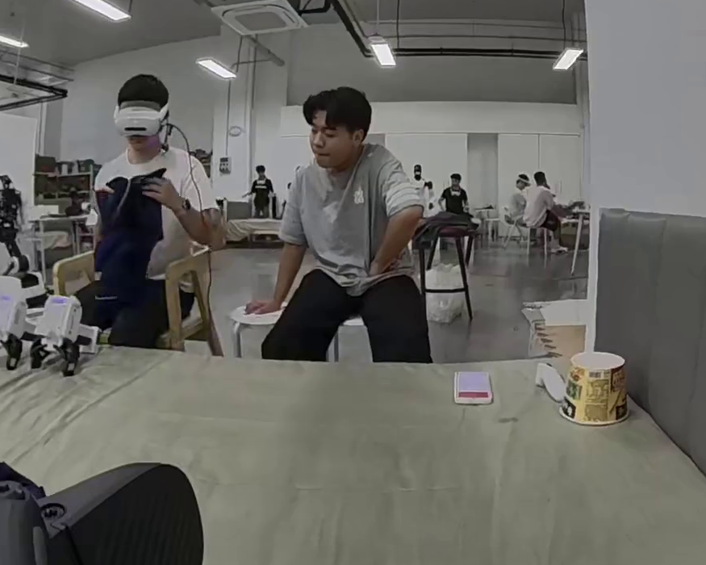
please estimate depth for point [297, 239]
approximately 1.75 metres
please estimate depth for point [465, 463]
approximately 0.66 metres
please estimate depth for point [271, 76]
approximately 8.17 metres
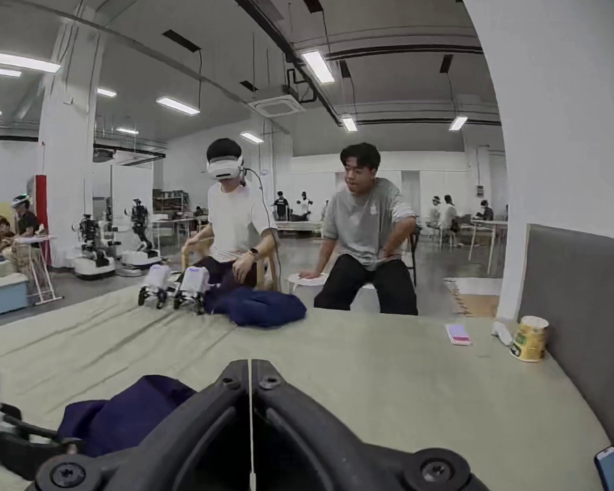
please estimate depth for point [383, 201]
approximately 1.47 metres
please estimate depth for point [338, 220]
approximately 1.63 metres
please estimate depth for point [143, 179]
approximately 4.74 metres
